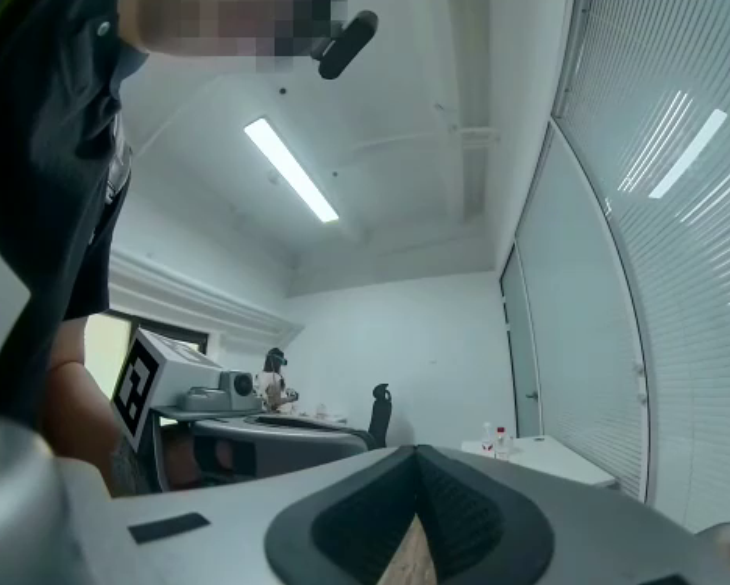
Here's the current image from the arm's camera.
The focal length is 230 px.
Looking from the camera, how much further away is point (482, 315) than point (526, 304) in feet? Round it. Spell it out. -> Three feet
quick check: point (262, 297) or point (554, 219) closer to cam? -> Point (554, 219)
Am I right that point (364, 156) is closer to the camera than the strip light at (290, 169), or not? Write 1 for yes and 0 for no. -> 0
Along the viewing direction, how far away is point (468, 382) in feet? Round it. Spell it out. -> Eight feet
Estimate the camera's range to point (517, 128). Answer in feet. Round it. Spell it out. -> Four feet
